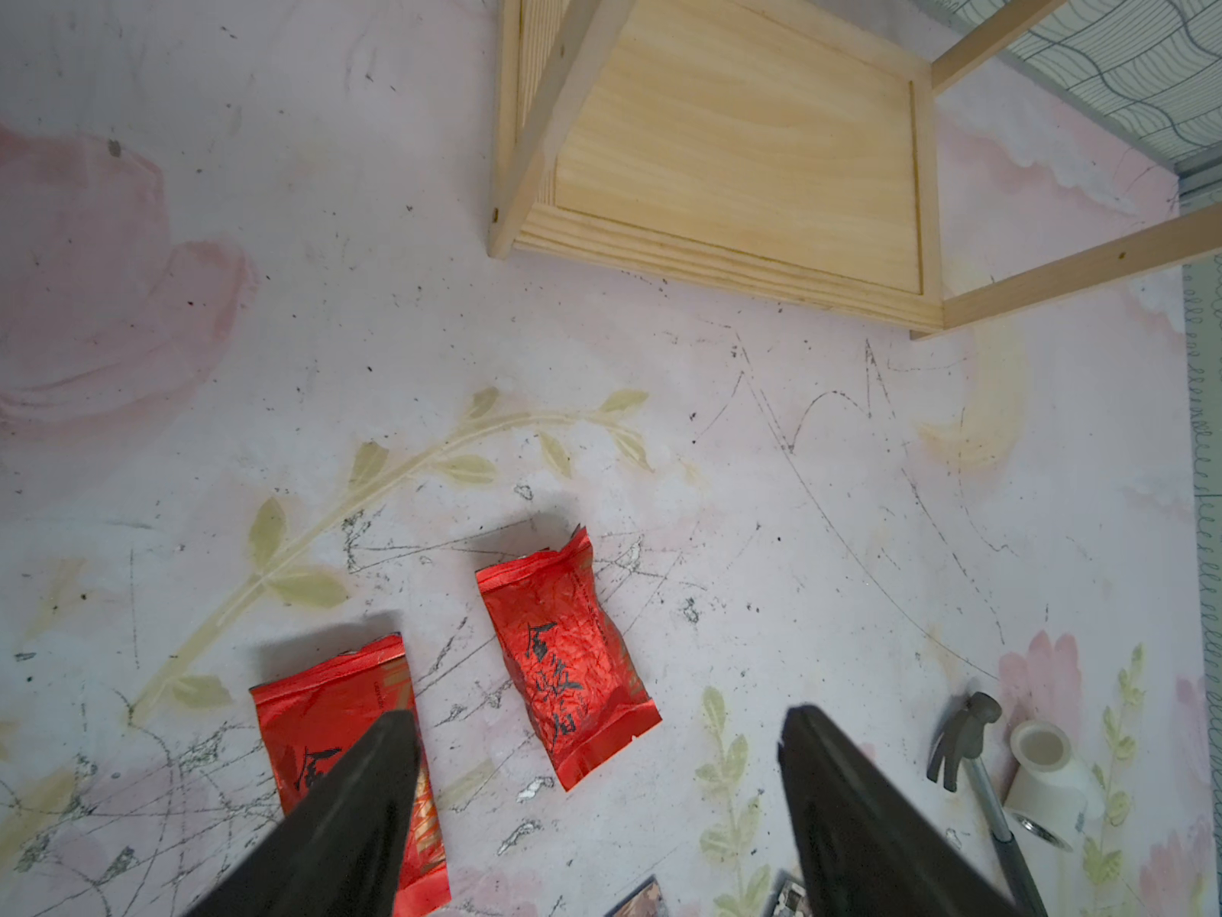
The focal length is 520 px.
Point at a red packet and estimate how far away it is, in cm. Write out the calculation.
Pixel: (591, 708)
Edges: (529, 556), (609, 756)
Span in pixels = sqrt((609 - 529)^2 + (756 - 556)^2) = 215 px
Actual span ≈ 9.3 cm
Distance from the camera = focal length * actual span / span in pixels = 520 * 9.3 / 215 = 22.5 cm
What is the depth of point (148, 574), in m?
0.19
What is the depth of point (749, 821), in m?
0.28
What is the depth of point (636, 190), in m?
0.26
